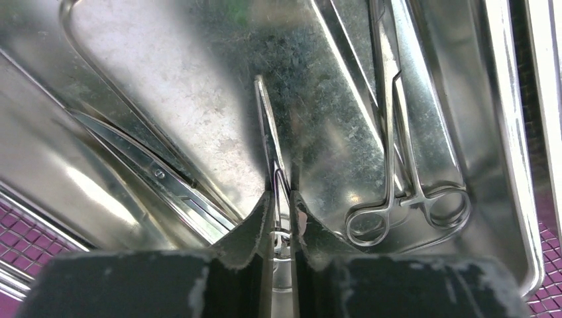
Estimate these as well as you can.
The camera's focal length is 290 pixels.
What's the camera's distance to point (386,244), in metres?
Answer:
0.173
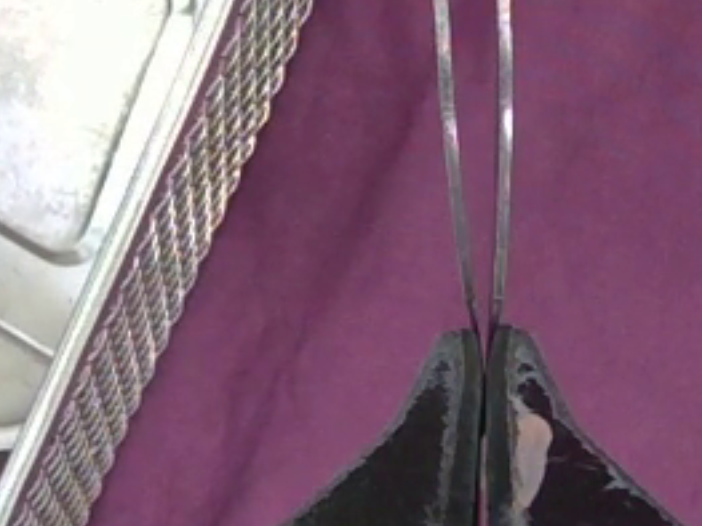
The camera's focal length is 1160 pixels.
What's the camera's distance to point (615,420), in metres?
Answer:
0.291
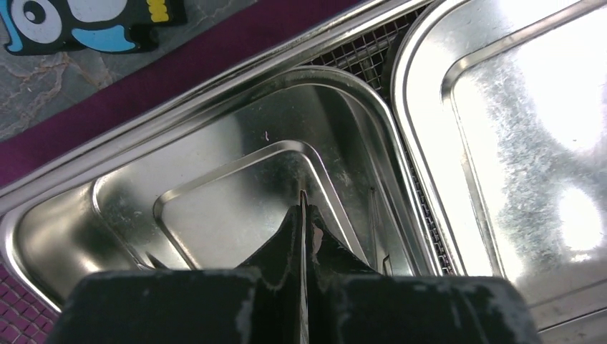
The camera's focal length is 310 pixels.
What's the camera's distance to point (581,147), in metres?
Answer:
0.160
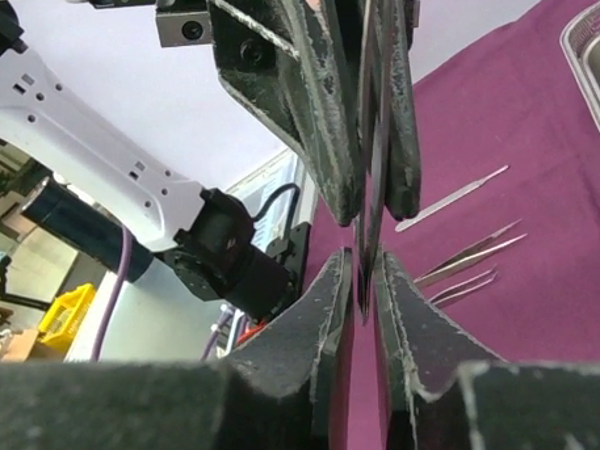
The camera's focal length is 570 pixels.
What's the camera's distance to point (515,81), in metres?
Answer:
0.541
